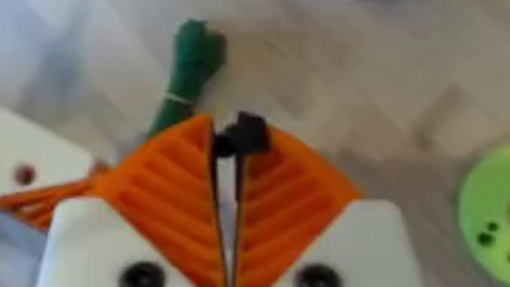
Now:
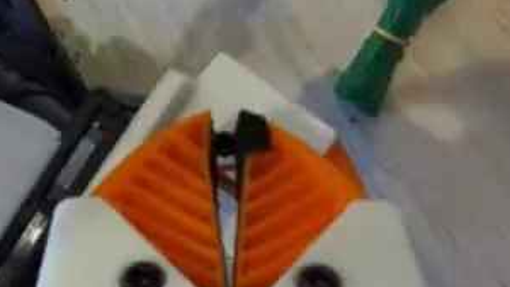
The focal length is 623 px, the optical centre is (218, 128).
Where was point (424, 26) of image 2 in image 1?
[205, 89]
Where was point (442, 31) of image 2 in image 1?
[218, 91]
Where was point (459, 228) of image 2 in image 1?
hidden
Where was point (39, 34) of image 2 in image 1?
out of view
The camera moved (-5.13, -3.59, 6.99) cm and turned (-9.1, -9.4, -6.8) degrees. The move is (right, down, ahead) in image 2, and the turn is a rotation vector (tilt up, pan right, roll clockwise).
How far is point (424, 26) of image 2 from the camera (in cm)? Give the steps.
In image 1: (205, 89)
Lens distortion: small
With the camera's turn undone = (205, 89) rotated by (9.1, 9.4, 6.8) degrees = (320, -8)
Shift in x = 320 - 424 = -104 px
Pixels from centre = 320 - 218 = 102 px
Depth = (focal length * move right - pixels from centre * move ahead) / shift = (623 * (-5.13) - 102 * 6.99) / (-104) = (-3195.99 - 712.98) / (-104) = -3908.97 / (-104) = 37.6 cm
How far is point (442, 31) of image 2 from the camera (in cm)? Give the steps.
In image 1: (218, 91)
Lens distortion: small
With the camera's turn undone = (218, 91) rotated by (9.1, 9.4, 6.8) degrees = (333, -5)
Shift in x = 333 - 442 = -109 px
Pixels from centre = 333 - 218 = 115 px
Depth = (focal length * move right - pixels from centre * move ahead) / shift = (623 * (-5.13) - 115 * 6.99) / (-109) = (-3195.99 - 803.85) / (-109) = -3999.84 / (-109) = 36.7 cm
